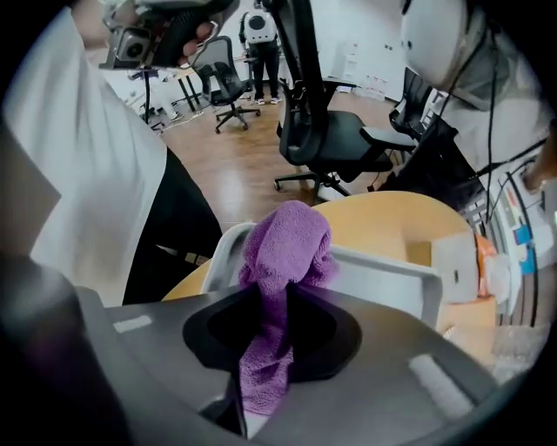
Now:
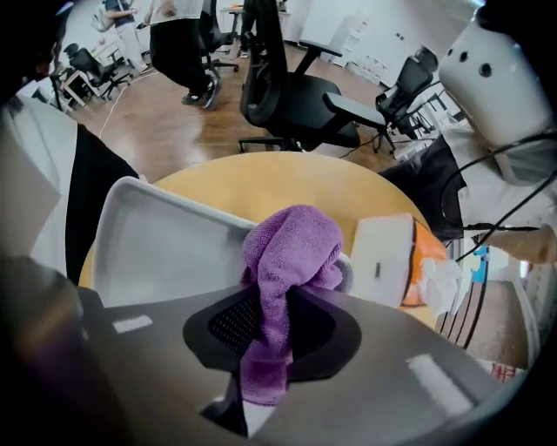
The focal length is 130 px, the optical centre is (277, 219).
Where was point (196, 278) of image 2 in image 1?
hidden
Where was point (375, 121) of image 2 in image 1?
[406, 144]
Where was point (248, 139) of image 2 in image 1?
[283, 177]
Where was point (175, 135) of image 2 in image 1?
[214, 178]
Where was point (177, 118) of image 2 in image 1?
[214, 162]
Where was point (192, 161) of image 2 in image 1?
[235, 201]
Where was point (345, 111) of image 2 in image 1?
[381, 141]
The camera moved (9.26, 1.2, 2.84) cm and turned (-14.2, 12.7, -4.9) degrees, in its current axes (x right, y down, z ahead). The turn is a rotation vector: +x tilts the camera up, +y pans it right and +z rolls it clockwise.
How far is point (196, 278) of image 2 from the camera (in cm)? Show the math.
Same point in image 1: hidden, so can't triangulate
Estimated depth ≈ 10.6 cm
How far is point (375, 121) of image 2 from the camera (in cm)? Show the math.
Same point in image 1: (406, 144)
Lens distortion: too large to triangulate
Estimated depth ≈ 31.1 cm
